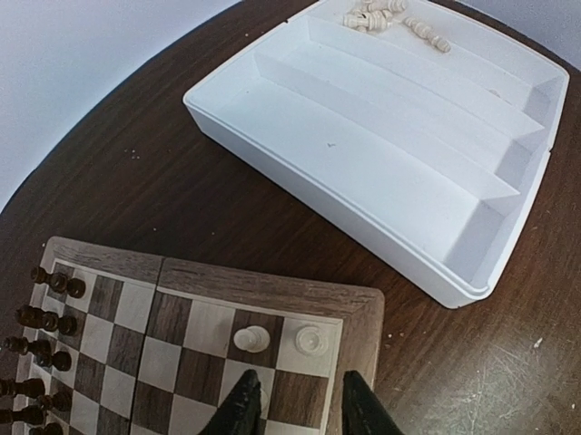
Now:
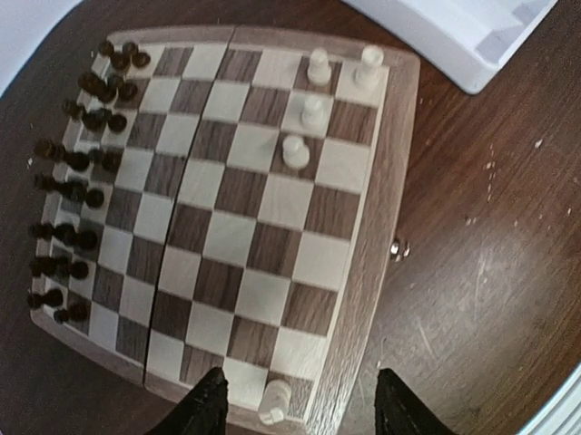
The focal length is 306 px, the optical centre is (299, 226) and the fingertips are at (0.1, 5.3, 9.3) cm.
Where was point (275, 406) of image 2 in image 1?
out of view
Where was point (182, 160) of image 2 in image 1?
[125, 423]
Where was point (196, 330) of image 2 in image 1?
out of view
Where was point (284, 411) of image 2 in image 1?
out of view
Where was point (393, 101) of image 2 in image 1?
[348, 364]
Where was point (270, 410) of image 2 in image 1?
out of view
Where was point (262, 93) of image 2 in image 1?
[195, 360]
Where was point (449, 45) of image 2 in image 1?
[422, 268]
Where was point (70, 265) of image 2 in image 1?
out of view
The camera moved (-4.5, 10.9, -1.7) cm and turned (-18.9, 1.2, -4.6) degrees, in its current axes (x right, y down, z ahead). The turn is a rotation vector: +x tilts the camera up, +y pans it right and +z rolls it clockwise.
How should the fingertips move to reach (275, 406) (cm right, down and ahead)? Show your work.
In image 1: out of view, so can't triangulate
Depth ≈ 15.2 cm
Right of the camera ≈ -1.3 cm
Down from the camera ≈ 10.2 cm
Offset = (right, down, depth) − fingertips = (-1.3, 10.2, 15.2) − (0.1, 5.3, 9.3) = (-1.4, 4.9, 5.9) cm
Would the fingertips close on that exact spot? no
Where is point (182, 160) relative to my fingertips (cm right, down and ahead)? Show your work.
In image 1: (125, 423)
Lens distortion: too large to triangulate
Depth ≈ 19.7 cm
Right of the camera ≈ -8.1 cm
Down from the camera ≈ -4.5 cm
Offset = (right, down, depth) − fingertips = (-8.1, -4.5, 19.7) − (0.1, 5.3, 9.3) = (-8.2, -9.8, 10.4) cm
Would the fingertips close on that exact spot? no
